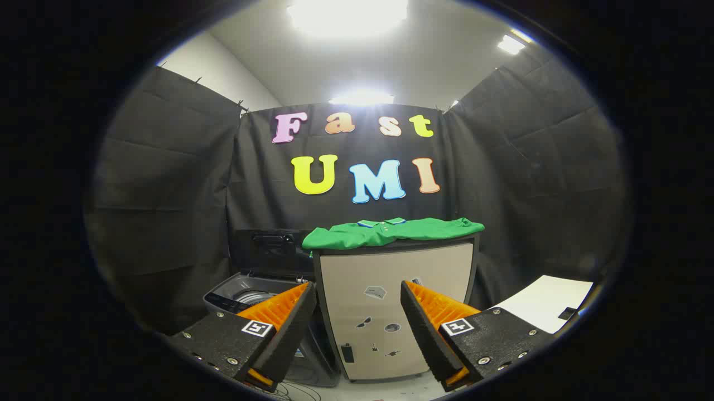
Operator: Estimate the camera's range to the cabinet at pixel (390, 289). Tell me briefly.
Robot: 15.3 inches from the camera.
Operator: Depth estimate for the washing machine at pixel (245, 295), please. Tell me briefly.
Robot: Around 21.5 inches.
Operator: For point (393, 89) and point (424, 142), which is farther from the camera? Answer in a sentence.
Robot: That would be point (393, 89).
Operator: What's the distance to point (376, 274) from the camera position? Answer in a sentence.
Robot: It's roughly 15.1 inches from the lens.
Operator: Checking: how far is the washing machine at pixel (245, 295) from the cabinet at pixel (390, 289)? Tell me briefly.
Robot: ~23.3 inches
